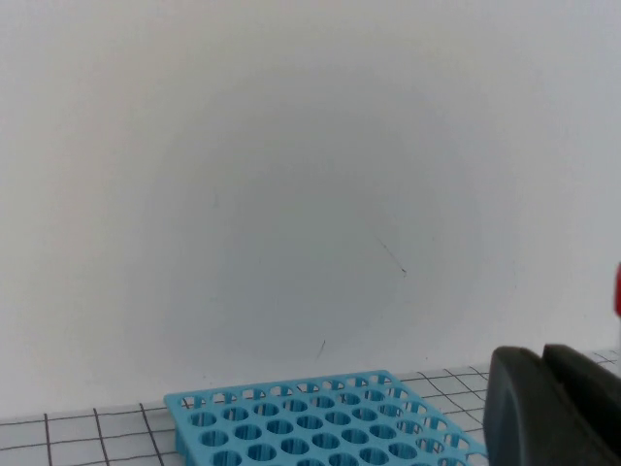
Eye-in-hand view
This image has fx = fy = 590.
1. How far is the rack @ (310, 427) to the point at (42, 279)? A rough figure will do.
304 mm
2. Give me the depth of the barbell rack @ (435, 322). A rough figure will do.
I can't find the barbell rack in this picture.
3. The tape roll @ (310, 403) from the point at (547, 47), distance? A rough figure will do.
I don't see any tape roll in this image.
